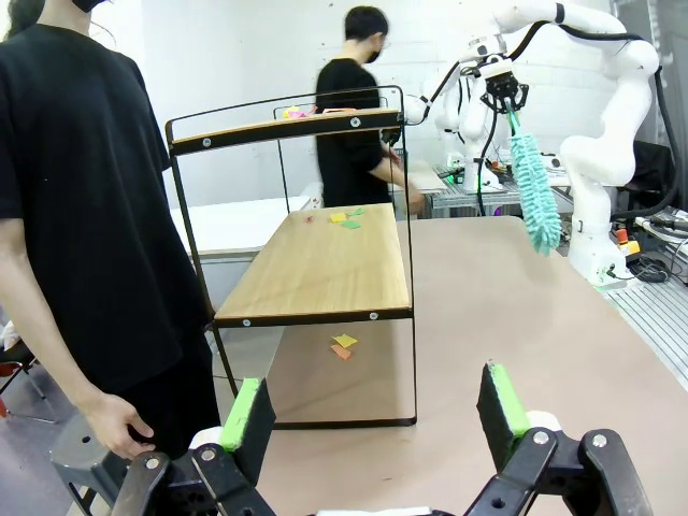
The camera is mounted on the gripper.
At what distance from the camera does pixel [545, 73] appear? A rough figure will do. Answer: approx. 311 centimeters
At what distance from the camera does pixel [46, 132] appear? A rough figure will do. Answer: approx. 36 centimeters
At what distance from the camera does pixel [321, 469] appear? A rough figure will do. Answer: approx. 38 centimeters
At what distance from the camera does pixel [649, 245] appear? A rough figure will do. Answer: approx. 110 centimeters
At what distance from the camera does the white wall located at [238, 65] appear? A rough figure will do. Answer: approx. 292 centimeters
At what distance from the camera does pixel [310, 270] appear? A rough figure will do. Answer: approx. 47 centimeters
Is pixel [424, 266] more distant from the camera than 38 centimeters? Answer yes or no. Answer: yes
Tell me the distance between the white wall located at [238, 65] and pixel [545, 73]. A rough figure will do. Answer: approx. 287 centimeters
